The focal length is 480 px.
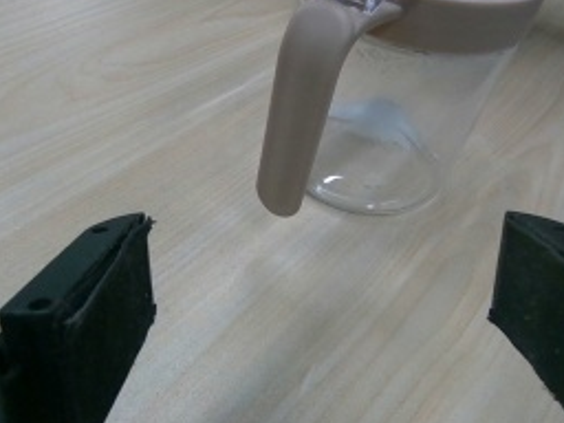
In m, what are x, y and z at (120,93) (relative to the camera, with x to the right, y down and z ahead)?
(-0.078, -0.057, 0.229)

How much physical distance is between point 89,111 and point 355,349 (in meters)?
0.16

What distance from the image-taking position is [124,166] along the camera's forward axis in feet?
0.65

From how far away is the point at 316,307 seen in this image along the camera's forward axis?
16.6cm

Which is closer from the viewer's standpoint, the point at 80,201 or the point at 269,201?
the point at 269,201

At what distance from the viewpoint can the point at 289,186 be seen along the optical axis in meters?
0.15

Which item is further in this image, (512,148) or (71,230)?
(512,148)

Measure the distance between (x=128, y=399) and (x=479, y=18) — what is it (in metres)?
0.15

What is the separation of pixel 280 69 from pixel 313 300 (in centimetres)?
8.1

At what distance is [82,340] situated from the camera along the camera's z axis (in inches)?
2.64

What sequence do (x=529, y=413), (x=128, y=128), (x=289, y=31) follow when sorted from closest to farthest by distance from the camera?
(x=289, y=31), (x=529, y=413), (x=128, y=128)

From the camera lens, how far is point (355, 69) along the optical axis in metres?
0.15

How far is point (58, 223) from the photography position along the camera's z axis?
0.18m

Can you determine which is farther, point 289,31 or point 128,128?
point 128,128

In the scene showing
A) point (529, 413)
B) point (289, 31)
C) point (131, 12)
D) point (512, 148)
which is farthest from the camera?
point (131, 12)

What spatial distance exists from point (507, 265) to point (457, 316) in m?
0.08

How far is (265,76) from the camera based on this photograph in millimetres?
255

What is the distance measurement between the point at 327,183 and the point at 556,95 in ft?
0.59

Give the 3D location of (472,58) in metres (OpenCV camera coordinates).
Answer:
(0.057, -0.046, 0.141)

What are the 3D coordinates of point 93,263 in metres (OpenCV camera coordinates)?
(-0.029, 0.008, 0.075)

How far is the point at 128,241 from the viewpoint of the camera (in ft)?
0.28

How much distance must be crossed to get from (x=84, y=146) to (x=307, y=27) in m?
0.12

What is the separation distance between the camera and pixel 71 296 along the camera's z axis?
67 millimetres
